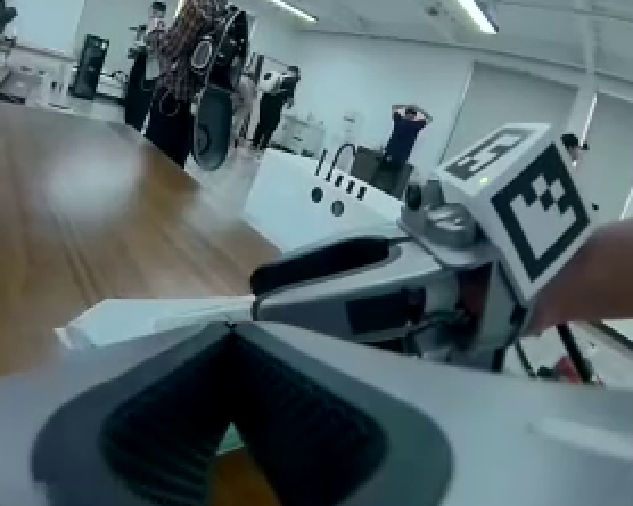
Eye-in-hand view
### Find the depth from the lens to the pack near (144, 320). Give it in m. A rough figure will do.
0.2 m

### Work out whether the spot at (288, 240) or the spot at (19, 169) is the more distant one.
the spot at (288, 240)

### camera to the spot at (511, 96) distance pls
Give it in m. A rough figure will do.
4.1 m

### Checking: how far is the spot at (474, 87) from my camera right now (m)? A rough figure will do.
4.3 m

